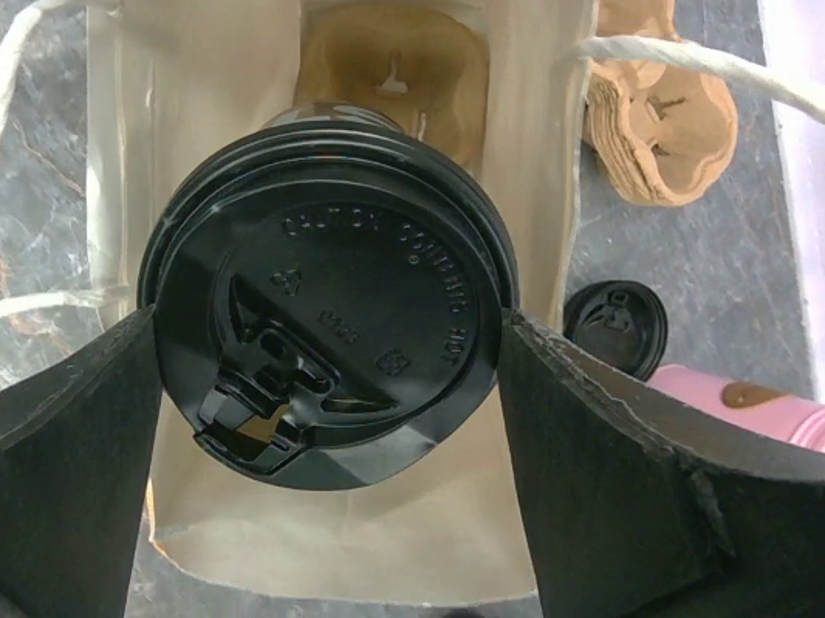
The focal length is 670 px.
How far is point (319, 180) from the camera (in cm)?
13.3
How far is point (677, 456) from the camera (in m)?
0.07
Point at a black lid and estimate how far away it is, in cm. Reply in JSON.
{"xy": [325, 285], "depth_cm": 14.6}
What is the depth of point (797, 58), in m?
0.60
